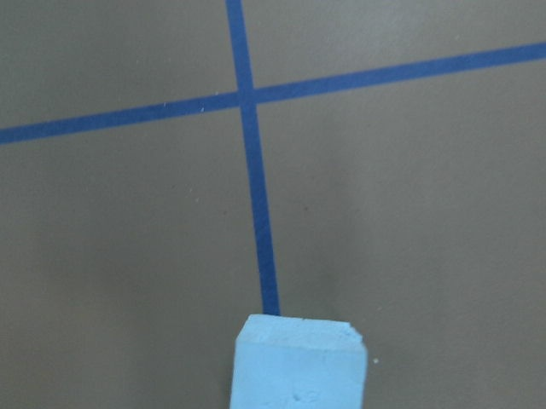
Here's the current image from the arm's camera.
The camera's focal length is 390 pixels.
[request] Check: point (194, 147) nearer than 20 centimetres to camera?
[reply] no
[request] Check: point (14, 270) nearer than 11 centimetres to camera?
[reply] no
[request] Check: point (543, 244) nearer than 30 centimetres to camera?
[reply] yes
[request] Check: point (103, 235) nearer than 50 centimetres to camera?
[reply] yes
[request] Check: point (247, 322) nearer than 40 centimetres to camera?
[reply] yes
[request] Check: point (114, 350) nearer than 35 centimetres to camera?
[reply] yes
